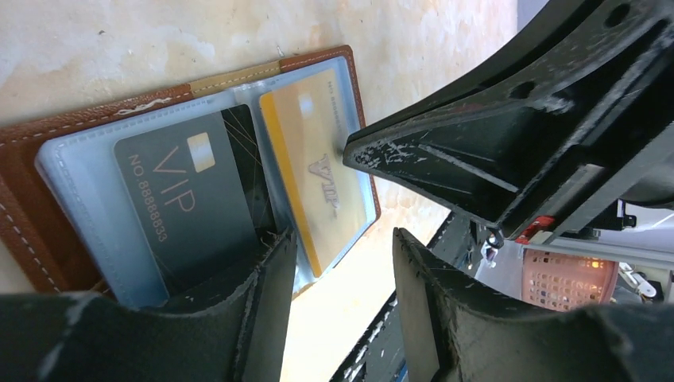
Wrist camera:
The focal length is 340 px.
Which way would a fan aimed from the gold card seen at (318,151) at the dark grey VIP card seen at (187,199) push the air, right or left as seen by the camera?
a) right
b) left
Answer: b
From the camera's view, to catch the gold card seen at (318,151) before it topples sideways into the dark grey VIP card seen at (187,199), put the support on its left or right side?
a) left
b) right
Answer: a
Does `assert z(the gold card seen at (318,151)) <= z(the dark grey VIP card seen at (187,199))` pass, with z the distance along the camera's optical axis?
a) no
b) yes
Answer: a
Would the dark grey VIP card seen at (187,199) need a longer hook than the gold card seen at (318,151) to pull it in to the camera?
a) no
b) yes
Answer: a
